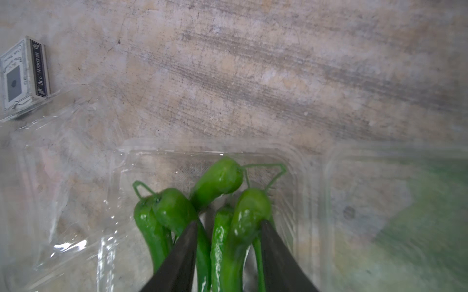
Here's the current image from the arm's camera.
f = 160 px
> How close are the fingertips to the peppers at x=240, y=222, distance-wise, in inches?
0.4 inches.
